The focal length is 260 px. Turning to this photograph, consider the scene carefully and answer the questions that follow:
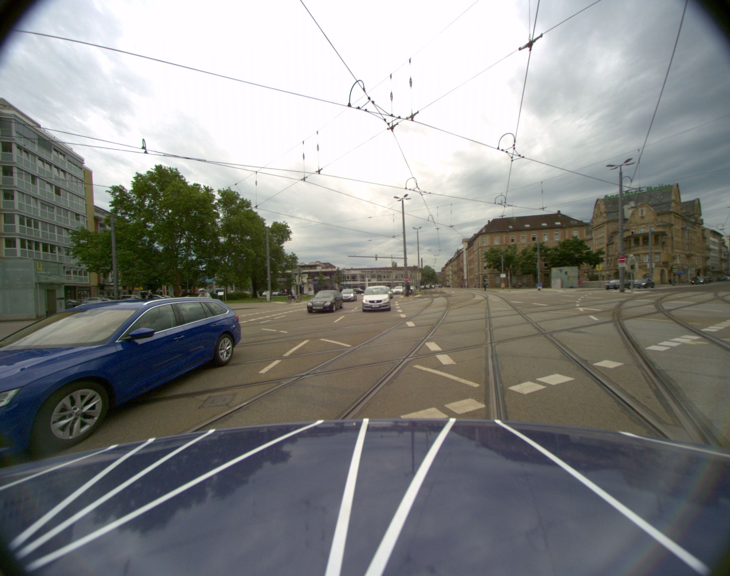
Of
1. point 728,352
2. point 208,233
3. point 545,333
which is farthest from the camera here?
point 208,233

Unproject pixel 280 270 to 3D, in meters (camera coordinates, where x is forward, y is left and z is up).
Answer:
(51.54, 17.18, 4.11)

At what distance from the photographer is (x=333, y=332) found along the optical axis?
31.5 feet

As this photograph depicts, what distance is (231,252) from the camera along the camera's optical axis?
47612mm

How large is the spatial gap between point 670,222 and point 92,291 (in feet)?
403

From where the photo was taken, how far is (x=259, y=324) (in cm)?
1236

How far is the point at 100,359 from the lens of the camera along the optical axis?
10.1ft

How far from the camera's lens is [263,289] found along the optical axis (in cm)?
5572

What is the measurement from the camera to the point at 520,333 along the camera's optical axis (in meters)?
7.91

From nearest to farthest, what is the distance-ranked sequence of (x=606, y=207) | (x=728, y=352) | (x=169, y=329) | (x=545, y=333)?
(x=169, y=329), (x=728, y=352), (x=545, y=333), (x=606, y=207)

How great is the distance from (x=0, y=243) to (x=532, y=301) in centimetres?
5409

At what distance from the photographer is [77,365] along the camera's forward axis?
9.47ft

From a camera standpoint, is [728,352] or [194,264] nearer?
[728,352]

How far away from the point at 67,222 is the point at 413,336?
52824 millimetres

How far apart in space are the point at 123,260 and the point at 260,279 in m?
24.3

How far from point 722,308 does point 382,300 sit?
1583 centimetres

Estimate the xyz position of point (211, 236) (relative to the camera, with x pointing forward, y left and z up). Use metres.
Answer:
(37.35, 22.65, 7.89)

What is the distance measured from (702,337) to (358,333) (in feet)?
30.6

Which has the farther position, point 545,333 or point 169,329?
point 545,333

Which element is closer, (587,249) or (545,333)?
(545,333)

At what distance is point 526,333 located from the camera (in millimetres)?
7856

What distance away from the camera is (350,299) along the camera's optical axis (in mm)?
28702

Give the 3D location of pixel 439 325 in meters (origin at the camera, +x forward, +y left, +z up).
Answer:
(9.92, -2.83, -1.34)
